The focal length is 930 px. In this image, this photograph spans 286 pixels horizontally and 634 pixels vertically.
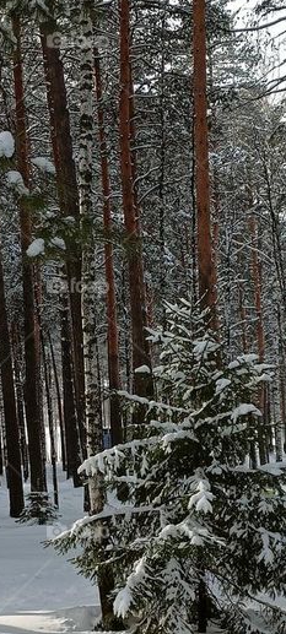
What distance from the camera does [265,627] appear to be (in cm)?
836

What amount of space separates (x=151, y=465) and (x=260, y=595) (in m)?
2.52

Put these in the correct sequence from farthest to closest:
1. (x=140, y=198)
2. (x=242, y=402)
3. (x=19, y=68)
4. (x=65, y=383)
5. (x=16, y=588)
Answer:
(x=65, y=383)
(x=140, y=198)
(x=19, y=68)
(x=16, y=588)
(x=242, y=402)

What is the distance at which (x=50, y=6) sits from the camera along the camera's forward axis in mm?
6396

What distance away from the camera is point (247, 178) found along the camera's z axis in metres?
32.7

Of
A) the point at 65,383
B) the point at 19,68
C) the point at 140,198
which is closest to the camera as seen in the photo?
the point at 19,68

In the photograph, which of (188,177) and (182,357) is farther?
(188,177)

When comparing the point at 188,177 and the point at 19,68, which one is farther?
the point at 188,177

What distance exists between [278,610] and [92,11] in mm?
6042

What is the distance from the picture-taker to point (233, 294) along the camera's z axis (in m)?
36.0

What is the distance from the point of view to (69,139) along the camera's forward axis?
1669 cm

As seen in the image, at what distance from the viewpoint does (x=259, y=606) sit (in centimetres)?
906

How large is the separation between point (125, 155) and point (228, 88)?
2.42 m

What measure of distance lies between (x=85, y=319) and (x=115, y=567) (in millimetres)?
2506

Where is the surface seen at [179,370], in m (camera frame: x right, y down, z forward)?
(0.34, 0.52, 8.84)

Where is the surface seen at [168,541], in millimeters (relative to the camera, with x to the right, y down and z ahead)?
(229, 1917, 7839)

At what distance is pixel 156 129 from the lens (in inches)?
891

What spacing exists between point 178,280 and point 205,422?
2083cm

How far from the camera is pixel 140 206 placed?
24.8 meters

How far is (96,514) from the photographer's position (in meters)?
8.48

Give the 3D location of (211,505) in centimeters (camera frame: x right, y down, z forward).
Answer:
(59, 162, 791)

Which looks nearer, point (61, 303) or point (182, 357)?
point (182, 357)

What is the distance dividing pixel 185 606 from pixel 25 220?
16.7ft
